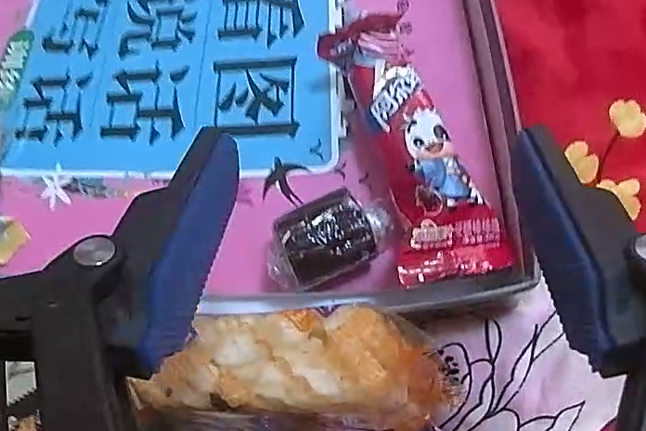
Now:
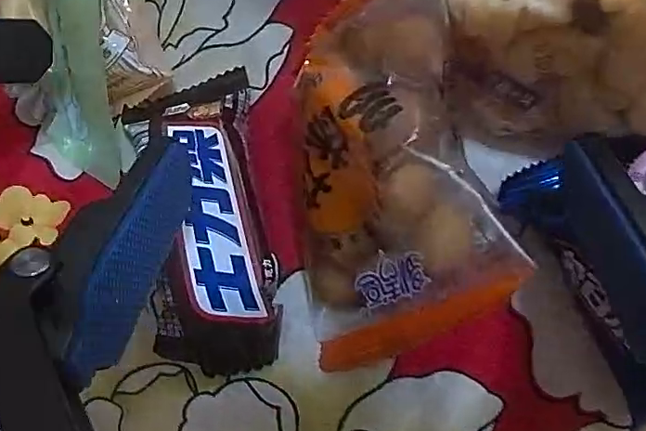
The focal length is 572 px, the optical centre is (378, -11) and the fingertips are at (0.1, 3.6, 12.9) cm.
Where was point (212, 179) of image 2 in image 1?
out of view
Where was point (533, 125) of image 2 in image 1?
out of view
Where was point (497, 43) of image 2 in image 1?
[178, 412]
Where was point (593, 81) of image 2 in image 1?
[260, 422]
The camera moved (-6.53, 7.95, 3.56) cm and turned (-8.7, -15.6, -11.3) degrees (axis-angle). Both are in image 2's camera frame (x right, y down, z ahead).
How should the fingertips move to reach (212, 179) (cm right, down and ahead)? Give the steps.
Match in image 1: out of view, so can't triangulate
Depth by eye ≈ 13.5 cm
Right of the camera ≈ -4.2 cm
Down from the camera ≈ 4.8 cm
From the fingertips = (right, down, depth) - fingertips = (-4.2, 4.8, 13.5) - (0.1, 3.6, 12.9) = (-4.3, 1.2, 0.6) cm
Between the fingers? maybe
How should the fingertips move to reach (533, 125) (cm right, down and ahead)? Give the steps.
Match in image 1: out of view, so can't triangulate
Depth by eye ≈ 13.1 cm
Right of the camera ≈ 3.7 cm
Down from the camera ≈ 3.3 cm
From the fingertips = (right, down, depth) - fingertips = (3.7, 3.3, 13.1) - (0.1, 3.6, 12.9) = (3.6, -0.3, 0.2) cm
Between the fingers? maybe
